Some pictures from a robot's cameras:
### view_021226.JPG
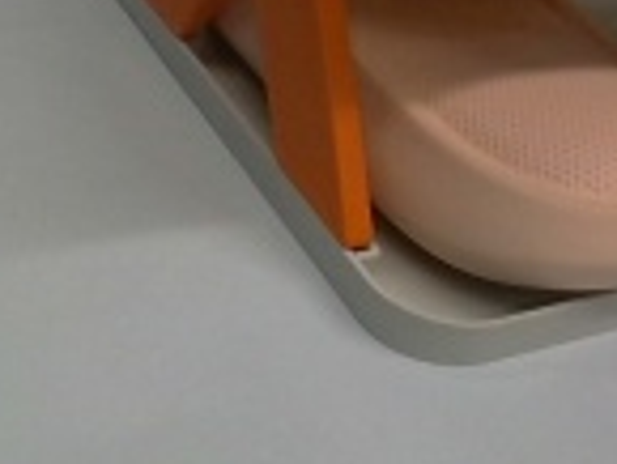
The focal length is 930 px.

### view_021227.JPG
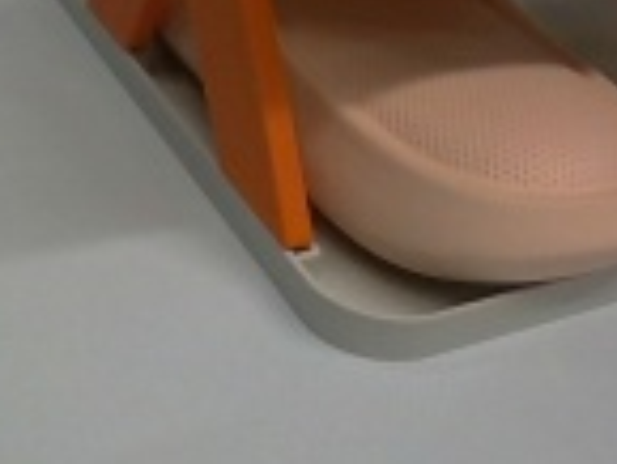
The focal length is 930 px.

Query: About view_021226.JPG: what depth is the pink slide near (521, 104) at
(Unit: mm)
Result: 221
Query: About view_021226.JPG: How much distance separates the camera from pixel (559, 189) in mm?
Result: 200
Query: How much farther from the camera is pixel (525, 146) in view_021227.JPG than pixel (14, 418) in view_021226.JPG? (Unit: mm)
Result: 39
